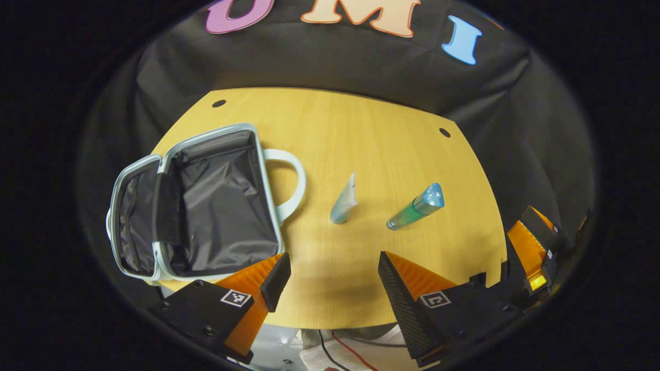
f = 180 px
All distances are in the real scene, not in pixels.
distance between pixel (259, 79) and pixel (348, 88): 13.1 in
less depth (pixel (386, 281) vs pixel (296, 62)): Pixel (386, 281)
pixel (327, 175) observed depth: 14.3 in
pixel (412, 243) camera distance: 11.8 in
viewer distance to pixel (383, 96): 21.2 in
